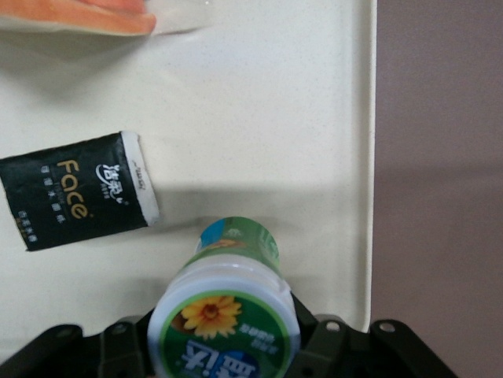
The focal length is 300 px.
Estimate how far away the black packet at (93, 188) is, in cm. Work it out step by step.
True size: about 7.3 cm
Opposite edges: (9, 207), (147, 176)
Apparent size = sqrt((147 - 9)^2 + (207 - 176)^2) = 141 px
Depth = focal length * true size / apparent size = 300 * 7.3 / 141 = 15.5 cm
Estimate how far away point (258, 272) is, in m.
0.111
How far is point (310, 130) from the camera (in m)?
0.181
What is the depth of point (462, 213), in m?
0.189
